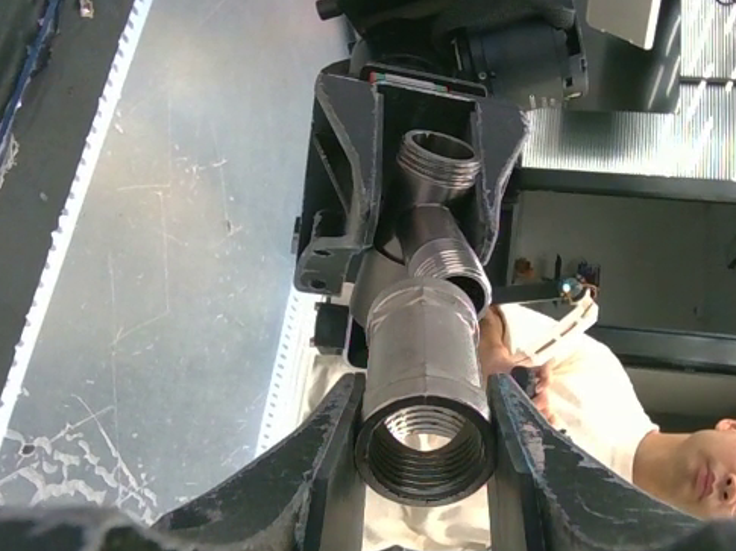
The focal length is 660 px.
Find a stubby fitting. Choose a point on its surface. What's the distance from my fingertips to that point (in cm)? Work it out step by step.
Where the fingertips would meet: pixel (426, 375), depth ≈ 14.9 cm
Stubby fitting: pixel (427, 439), depth ≈ 12.0 cm
Forward = object depth - fingertip depth = 12.0 - 14.9 = -2.9 cm
Right of the fingertips ≈ 0.0 cm
Down from the fingertips ≈ 0.8 cm
Straight-line distance = √(forward² + right² + down²) = √((-2.9)² + 0.0² + 0.8²) = 3.0 cm
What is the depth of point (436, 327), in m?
0.133
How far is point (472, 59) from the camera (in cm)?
31.8
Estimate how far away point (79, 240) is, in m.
0.380
